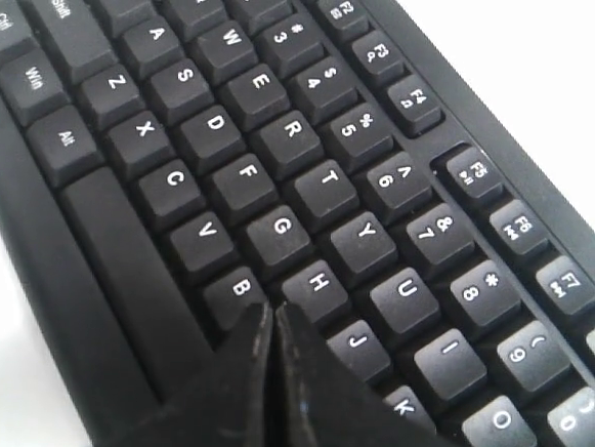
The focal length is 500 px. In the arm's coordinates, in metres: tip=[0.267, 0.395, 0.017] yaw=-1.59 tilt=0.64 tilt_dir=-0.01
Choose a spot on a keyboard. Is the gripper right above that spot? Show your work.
Keyboard: pixel (193, 161)
Where the gripper would land: (272, 367)
Offset right in the image ≈ -0.024 m
Offset up in the image ≈ 0.059 m
Image right, in the arm's axes = (cos(yaw), sin(yaw)) = (cos(-1.59), sin(-1.59)) = (-0.019, -1.000)
Image up, in the arm's axes = (-sin(yaw), cos(yaw)) = (1.000, -0.019)
Move = offset right · image right + offset up · image up = -0.024 · (-0.019, -1.000) + 0.059 · (1.000, -0.019) = (0.059, 0.023) m
New position = tip + move = (0.267, 0.395) + (0.059, 0.023) = (0.326, 0.418) m
Distance to move = √(0.059² + 0.023²) = 0.063 m
Lined up (within 0.02 m)? 0.063 ≥ 0.02, so no
